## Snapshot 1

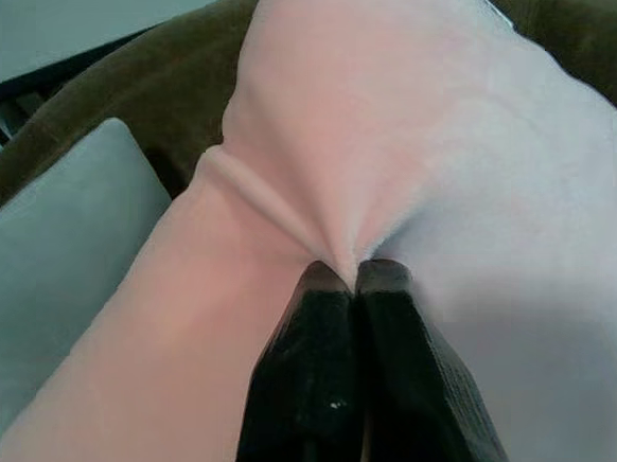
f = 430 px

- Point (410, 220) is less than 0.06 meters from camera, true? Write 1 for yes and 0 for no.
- 0
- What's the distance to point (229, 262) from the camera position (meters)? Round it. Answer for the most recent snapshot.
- 0.12 meters or so.
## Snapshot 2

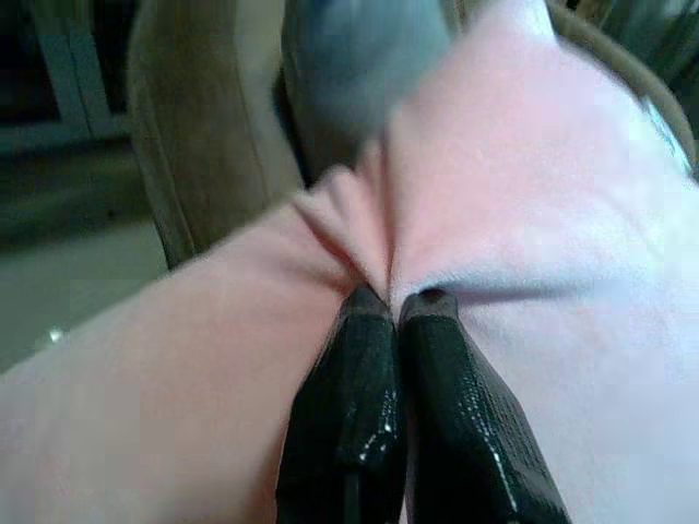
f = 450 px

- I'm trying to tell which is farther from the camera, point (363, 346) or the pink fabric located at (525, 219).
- The pink fabric located at (525, 219) is the more distant one.
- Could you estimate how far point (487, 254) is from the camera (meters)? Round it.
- Somewhere near 0.10 meters.
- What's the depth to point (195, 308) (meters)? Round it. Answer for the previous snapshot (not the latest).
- Somewhere near 0.12 meters.
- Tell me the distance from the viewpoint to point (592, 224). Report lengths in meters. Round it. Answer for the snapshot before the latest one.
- It's roughly 0.12 meters from the lens.
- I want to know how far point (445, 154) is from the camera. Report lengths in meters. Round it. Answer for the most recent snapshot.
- That's 0.12 meters.
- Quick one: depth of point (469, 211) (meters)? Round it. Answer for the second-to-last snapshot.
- Close to 0.11 meters.
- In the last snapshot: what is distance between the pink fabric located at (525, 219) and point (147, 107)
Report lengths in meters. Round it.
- Just about 0.30 meters.
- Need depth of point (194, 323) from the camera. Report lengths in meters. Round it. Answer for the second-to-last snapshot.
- Approximately 0.12 meters.
